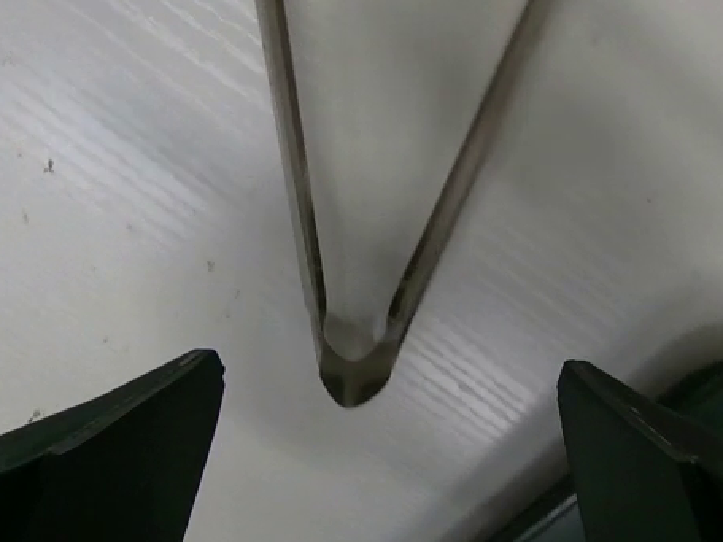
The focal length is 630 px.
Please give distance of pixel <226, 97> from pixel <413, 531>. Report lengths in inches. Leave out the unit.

6.6

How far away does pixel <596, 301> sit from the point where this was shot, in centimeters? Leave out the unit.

18.9

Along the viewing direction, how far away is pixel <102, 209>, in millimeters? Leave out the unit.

186

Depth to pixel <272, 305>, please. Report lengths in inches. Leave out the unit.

7.7

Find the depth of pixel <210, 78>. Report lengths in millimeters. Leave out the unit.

169

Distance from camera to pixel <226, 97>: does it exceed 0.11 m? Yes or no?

Yes.

